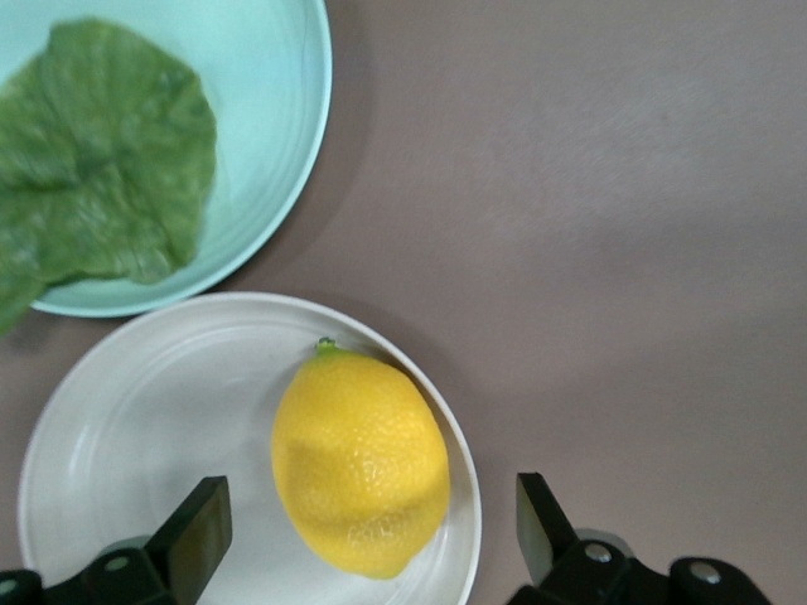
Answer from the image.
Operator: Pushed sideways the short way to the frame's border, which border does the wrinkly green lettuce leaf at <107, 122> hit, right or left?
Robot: Left.
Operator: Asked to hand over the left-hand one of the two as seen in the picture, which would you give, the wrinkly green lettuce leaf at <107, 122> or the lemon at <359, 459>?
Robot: The wrinkly green lettuce leaf.
